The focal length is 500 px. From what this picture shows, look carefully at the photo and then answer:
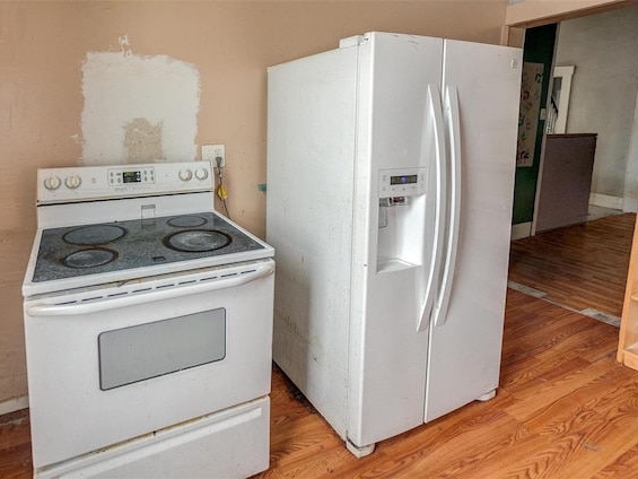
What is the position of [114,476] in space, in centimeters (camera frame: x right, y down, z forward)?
(-62, 72, 155)

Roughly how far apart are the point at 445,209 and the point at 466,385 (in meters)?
0.86

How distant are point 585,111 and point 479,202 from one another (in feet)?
21.6

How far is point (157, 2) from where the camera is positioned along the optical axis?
2101 mm

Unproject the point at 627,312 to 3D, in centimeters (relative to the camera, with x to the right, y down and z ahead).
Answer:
(169, 40, 269)

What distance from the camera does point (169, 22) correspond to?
2143 mm

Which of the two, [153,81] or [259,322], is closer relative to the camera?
[259,322]

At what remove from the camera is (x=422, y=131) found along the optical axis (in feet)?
5.84

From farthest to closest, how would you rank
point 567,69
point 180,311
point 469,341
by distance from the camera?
point 567,69 > point 469,341 > point 180,311

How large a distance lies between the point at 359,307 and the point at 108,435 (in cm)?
90

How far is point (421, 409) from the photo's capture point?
2065 millimetres

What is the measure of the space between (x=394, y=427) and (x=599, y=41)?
7277mm

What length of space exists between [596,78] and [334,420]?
723cm

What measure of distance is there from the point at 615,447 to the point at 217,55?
2.39 m

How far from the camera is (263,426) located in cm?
179

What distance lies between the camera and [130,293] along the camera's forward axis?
57.0 inches

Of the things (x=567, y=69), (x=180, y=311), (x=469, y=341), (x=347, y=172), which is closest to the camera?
(x=180, y=311)

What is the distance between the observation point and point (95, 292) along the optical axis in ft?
4.60

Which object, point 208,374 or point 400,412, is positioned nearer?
point 208,374

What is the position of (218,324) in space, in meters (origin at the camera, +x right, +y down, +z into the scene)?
(-0.32, 0.27, 1.62)

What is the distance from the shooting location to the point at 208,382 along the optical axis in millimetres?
1633

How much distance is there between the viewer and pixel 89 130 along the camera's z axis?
208 centimetres

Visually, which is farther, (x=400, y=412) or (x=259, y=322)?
(x=400, y=412)
